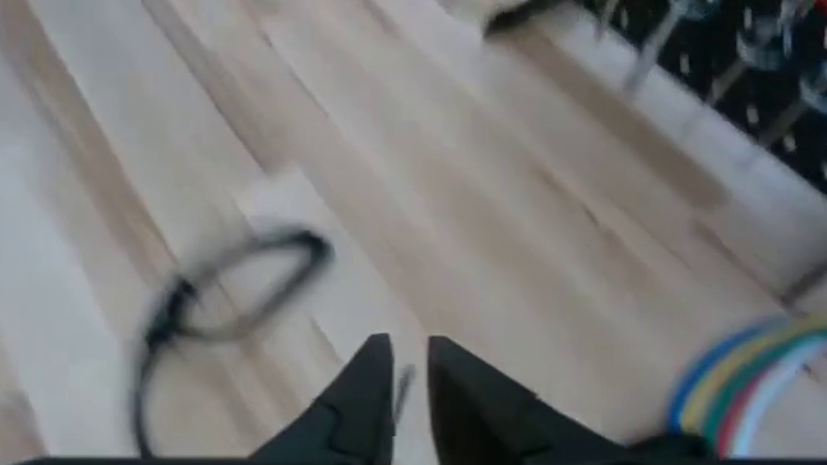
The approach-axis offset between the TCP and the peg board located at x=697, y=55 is 22.4 centimetres.
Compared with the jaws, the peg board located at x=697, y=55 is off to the right.
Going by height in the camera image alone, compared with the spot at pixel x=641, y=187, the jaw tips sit lower.
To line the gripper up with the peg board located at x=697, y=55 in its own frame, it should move 18.8 centimetres right and 7.7 centimetres up.
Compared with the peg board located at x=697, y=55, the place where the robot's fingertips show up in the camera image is lower.
